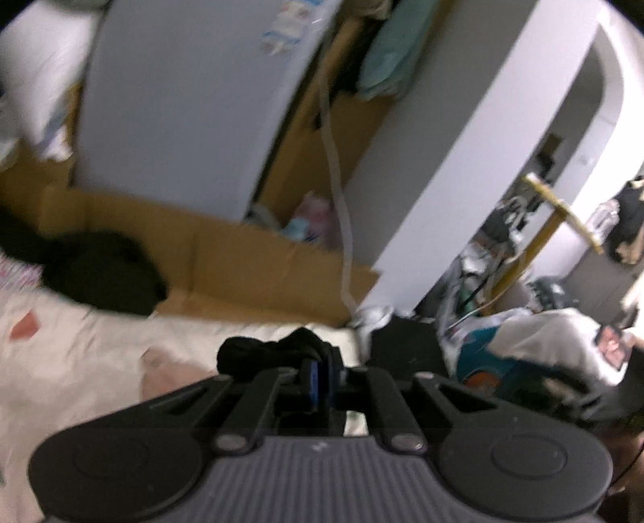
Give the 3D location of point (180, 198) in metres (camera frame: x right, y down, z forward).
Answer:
(-0.318, -0.193, 0.601)

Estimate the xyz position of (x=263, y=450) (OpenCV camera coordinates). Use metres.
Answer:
(-0.012, 0.035, 0.054)

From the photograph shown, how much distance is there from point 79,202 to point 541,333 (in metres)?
1.126

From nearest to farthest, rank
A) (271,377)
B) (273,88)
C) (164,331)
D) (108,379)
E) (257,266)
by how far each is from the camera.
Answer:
(271,377) < (108,379) < (273,88) < (164,331) < (257,266)

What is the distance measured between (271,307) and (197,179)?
15.01 inches

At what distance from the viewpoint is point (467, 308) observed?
1175mm

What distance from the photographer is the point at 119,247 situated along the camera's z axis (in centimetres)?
53.7

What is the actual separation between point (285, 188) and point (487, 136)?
616 millimetres

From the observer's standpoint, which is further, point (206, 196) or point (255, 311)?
point (255, 311)

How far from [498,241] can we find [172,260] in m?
1.009

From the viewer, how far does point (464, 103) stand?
1.617ft

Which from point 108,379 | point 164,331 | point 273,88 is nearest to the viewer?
point 108,379

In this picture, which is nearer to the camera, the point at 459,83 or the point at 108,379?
the point at 108,379

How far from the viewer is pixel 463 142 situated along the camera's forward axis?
0.526 metres

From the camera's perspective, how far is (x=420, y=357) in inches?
28.26

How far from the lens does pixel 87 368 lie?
0.412 m

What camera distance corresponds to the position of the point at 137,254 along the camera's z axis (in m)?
0.577

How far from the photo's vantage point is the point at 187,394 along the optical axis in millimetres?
79

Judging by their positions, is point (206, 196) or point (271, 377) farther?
point (206, 196)

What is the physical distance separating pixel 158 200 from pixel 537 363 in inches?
37.55

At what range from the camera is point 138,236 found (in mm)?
602

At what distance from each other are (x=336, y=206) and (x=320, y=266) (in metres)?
0.342

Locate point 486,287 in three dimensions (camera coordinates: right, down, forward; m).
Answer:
(0.756, 0.018, 1.196)
